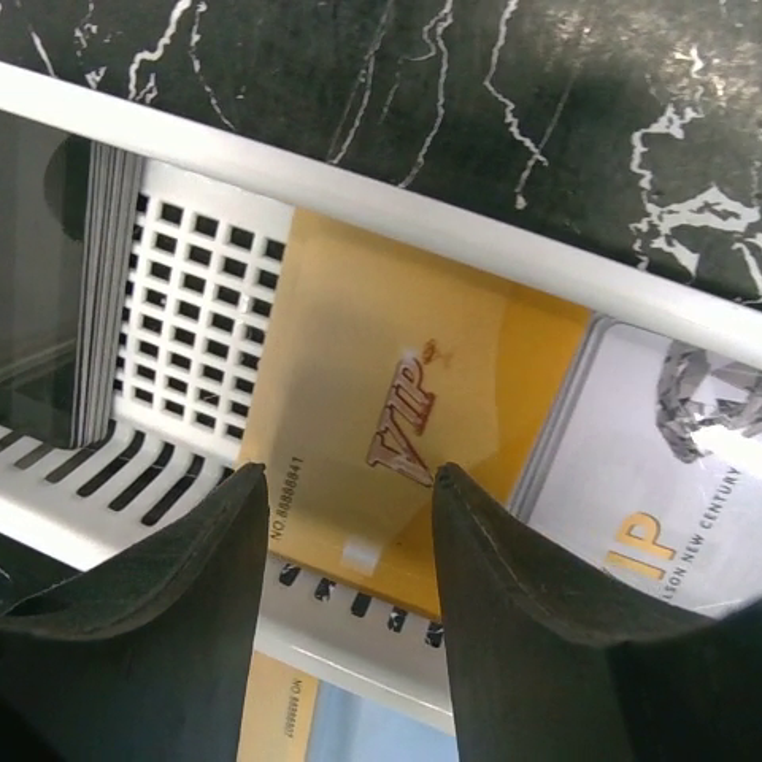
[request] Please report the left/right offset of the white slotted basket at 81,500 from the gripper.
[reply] left 0.068 m
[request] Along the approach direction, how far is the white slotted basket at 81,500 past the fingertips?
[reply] 0.010 m
